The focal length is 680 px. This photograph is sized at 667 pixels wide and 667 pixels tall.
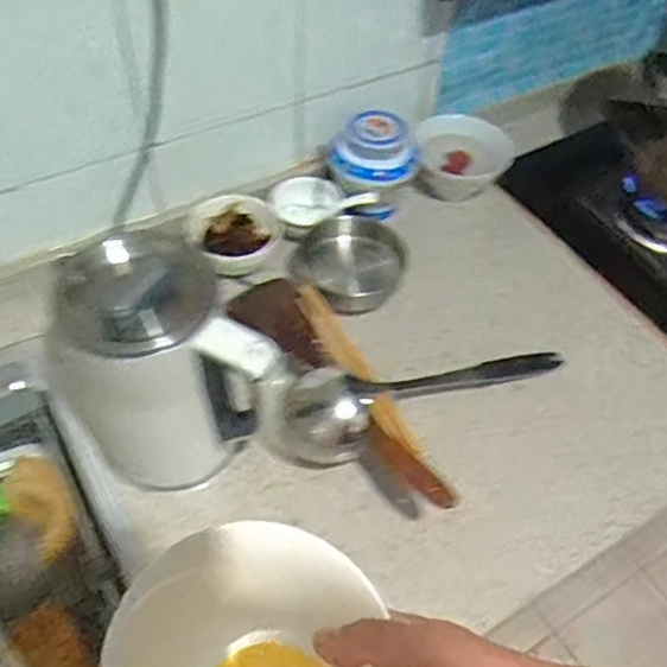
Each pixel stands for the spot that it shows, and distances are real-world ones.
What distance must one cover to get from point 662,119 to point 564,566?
1.771ft

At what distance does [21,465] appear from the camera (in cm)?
71.5

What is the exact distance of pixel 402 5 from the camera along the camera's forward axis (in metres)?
0.865

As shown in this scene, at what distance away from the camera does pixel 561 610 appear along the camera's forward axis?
1.471 metres

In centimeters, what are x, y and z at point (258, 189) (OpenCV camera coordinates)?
(-10.5, -20.0, 95.0)

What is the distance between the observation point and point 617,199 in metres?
0.967

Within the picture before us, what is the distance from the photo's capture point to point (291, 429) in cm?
67.6

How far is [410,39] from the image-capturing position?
36.07 inches

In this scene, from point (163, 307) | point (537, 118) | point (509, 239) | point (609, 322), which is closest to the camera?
point (163, 307)

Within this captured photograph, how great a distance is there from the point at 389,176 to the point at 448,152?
6.22 inches

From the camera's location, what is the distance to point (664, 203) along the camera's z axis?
0.936 m

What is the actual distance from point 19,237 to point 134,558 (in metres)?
0.388

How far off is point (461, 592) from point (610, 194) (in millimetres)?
605

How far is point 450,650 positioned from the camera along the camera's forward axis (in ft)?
1.058

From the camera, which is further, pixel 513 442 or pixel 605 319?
pixel 605 319

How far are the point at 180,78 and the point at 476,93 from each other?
493mm

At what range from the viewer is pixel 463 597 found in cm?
65.3

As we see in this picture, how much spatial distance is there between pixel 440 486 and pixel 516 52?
0.722 meters

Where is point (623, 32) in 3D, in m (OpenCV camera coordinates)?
(0.492, -0.510, 1.160)

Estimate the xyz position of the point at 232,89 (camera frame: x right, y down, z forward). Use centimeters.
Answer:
(-12.3, -29.5, 82.9)

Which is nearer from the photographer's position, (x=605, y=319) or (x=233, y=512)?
(x=233, y=512)

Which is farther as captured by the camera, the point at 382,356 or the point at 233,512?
the point at 382,356

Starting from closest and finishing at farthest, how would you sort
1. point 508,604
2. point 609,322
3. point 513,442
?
1. point 508,604
2. point 513,442
3. point 609,322
